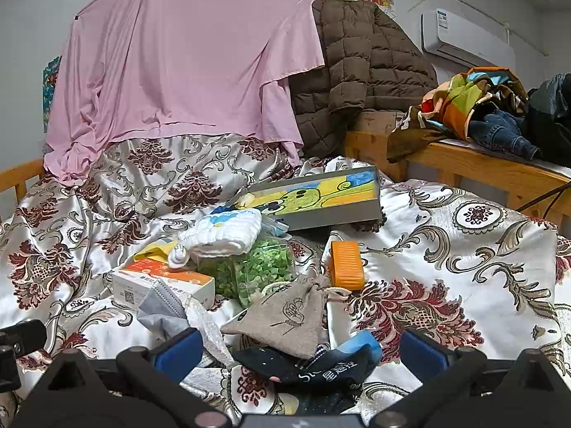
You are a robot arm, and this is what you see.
**Question:** If the grey face mask and the grey drawstring pouch exchange spots in this image, where does the grey face mask sit relative to the grey drawstring pouch, left or right? Format: JSON
**Answer:** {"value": "right"}

**Question:** From the camera's view, which side of the grey drawstring pouch faces away from the grey face mask, left or right, so a sideways reach there won't hit the grey face mask? Format: JSON
**Answer:** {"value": "right"}

**Question:** If the camera may only move in a straight line, which of the orange ridged block near (345, 265) or the grey face mask is the shorter trip to bump? Format: JSON
**Answer:** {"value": "the grey face mask"}

**Question:** For which would a laser rangefinder at the camera measure a longer light flight time: the orange ridged block near (345, 265) or the grey face mask? Format: JSON
**Answer:** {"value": "the orange ridged block"}

